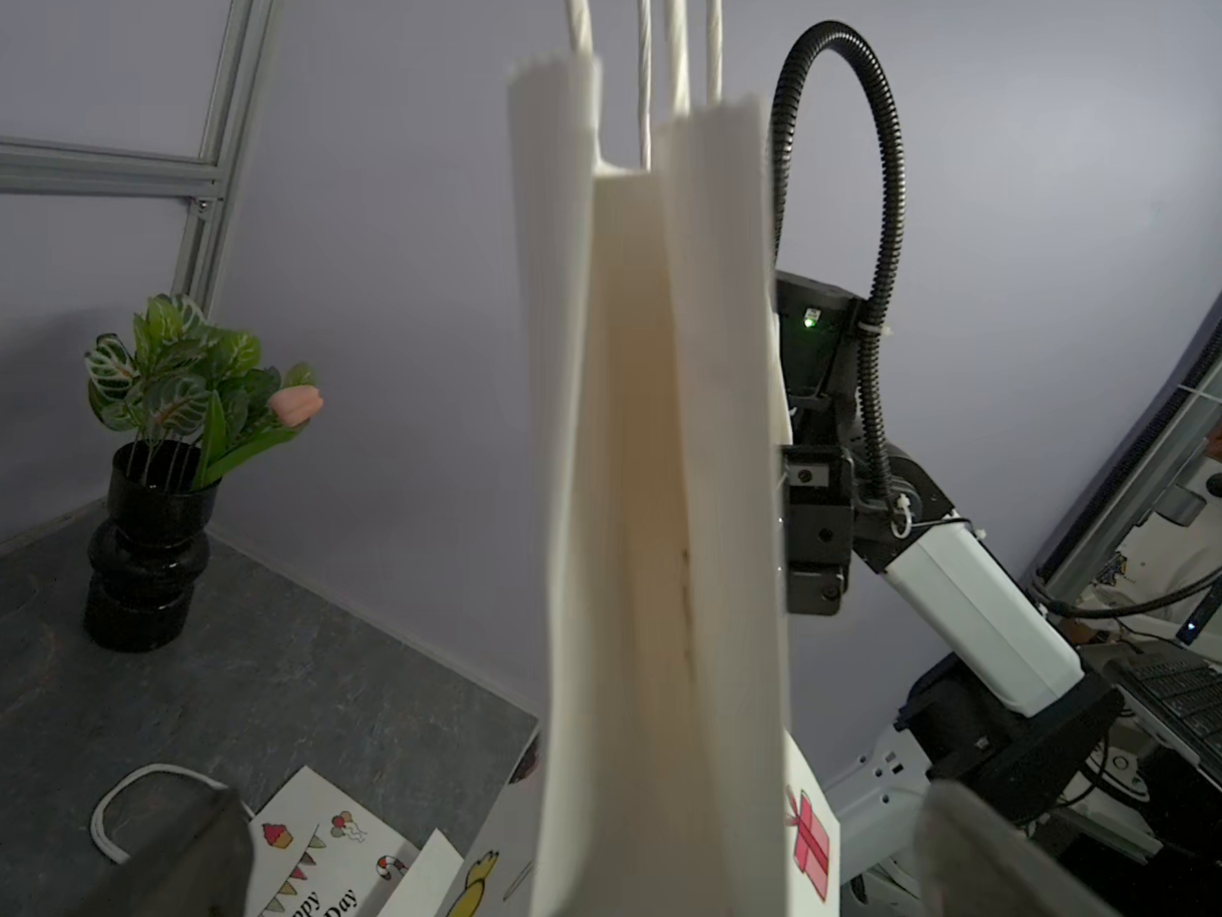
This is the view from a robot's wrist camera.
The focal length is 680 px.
1. With y measured downward from the top of the image, whose center has the lower y number, the black vase @ [148, 543] or the potted plant @ [181, 389]?
the potted plant
2. Moving your eyes upward from the bottom of the picture, which do you hit first: the black vase @ [148, 543] or the potted plant @ [181, 389]?
the black vase
3. If this photo were printed on thin paper and viewed from the printed side, on which side would the potted plant @ [181, 389] be: left or right?
left
